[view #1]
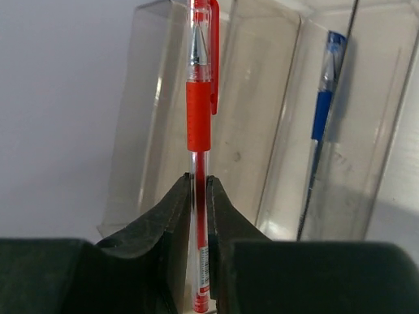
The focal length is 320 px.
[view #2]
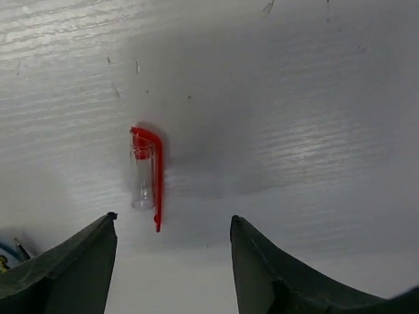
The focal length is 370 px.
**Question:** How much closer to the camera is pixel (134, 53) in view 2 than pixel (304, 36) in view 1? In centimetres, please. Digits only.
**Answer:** 7.2

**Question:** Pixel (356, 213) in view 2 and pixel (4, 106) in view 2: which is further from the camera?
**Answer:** pixel (356, 213) in view 2

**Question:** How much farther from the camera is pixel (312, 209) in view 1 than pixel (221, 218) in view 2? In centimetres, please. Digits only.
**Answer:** 2.8

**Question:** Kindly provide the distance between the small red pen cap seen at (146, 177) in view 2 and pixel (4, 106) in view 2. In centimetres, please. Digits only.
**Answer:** 6.5

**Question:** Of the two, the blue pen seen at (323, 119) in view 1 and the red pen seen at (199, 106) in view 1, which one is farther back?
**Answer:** blue pen

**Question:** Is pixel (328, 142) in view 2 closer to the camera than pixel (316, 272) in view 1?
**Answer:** no

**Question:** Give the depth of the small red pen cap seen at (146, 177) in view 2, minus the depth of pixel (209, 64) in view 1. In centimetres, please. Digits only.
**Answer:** 3.2

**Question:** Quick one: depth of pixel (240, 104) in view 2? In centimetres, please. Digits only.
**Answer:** 14.6

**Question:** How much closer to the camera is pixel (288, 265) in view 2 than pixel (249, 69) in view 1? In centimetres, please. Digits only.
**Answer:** 15.9

